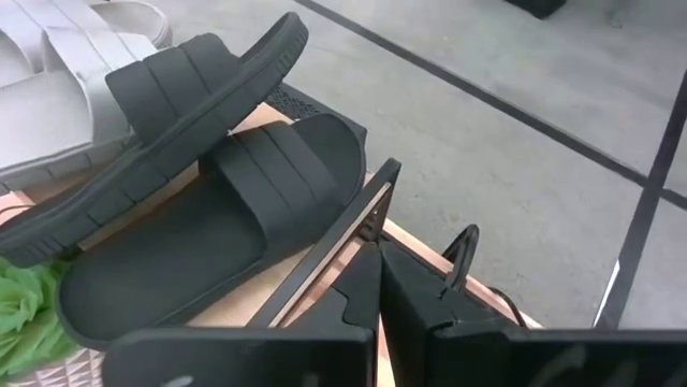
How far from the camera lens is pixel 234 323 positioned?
0.24 m

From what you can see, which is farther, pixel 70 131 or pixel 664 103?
pixel 664 103

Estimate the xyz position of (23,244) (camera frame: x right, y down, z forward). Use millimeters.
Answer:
(-189, 29, 203)

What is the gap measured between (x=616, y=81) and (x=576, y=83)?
246 millimetres

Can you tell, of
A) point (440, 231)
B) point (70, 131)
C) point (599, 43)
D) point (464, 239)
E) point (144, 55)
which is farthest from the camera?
point (599, 43)

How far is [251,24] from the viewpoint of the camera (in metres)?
2.01

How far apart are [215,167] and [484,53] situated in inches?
83.04

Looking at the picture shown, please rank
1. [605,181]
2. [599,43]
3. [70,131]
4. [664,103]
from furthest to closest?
[599,43] → [664,103] → [605,181] → [70,131]

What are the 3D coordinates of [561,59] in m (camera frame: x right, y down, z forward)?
(1.251, -0.780, 1.992)

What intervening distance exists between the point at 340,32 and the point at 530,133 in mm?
1167

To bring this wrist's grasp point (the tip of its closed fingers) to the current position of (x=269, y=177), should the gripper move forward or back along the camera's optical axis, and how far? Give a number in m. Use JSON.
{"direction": "forward", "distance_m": 0.124}

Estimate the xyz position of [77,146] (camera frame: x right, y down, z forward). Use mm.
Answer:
(-194, -35, 251)

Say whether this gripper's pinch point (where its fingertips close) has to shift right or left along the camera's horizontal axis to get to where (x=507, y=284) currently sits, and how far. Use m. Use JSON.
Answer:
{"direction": "right", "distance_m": 0.598}

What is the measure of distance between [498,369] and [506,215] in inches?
61.25

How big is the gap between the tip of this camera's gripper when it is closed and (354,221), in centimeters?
15.9

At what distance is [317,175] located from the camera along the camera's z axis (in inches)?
9.78

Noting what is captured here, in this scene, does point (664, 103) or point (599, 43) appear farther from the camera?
point (599, 43)

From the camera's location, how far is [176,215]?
0.24 metres

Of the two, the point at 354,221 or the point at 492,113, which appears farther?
the point at 492,113

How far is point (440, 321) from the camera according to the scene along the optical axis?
0.198ft

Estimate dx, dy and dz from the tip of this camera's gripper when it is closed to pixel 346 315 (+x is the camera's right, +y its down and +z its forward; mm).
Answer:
(-10, 3, -47)

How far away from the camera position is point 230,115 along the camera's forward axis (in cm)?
21.0

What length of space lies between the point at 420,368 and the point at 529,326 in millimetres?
396

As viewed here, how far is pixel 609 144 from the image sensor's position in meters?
1.69

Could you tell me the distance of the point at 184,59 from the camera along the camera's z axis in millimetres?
198

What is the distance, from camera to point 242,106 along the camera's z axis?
0.21m

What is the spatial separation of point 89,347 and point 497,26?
97.22 inches
